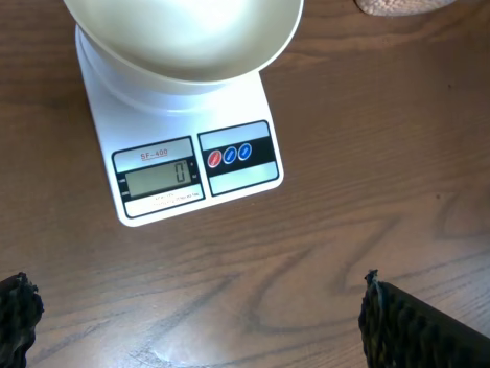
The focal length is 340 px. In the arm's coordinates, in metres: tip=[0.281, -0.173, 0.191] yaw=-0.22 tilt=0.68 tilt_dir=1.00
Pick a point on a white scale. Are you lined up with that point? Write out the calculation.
White scale: at (190, 148)
Where the gripper would land, going straight down: (138, 259)
Error right in the picture: about 0.038 m
Error up in the picture: about 0.092 m
Picture right, in the arm's axes = (cos(yaw), sin(yaw)) = (cos(-0.22), sin(-0.22)) = (0.976, -0.218)
Picture up, in the arm's axes = (-sin(yaw), cos(yaw)) = (0.218, 0.976)
Move = error right * picture right + error up * picture up = 0.038 * (0.976, -0.218) + 0.092 * (0.218, 0.976) = (0.057, 0.082) m
Target = tip + move = (0.281, -0.173) + (0.057, 0.082) = (0.338, -0.091) m
Length of the move = sqrt(0.057^2 + 0.082^2) = 0.100 m
Lined up (within 0.02 m)? 0.100 >= 0.02, so no
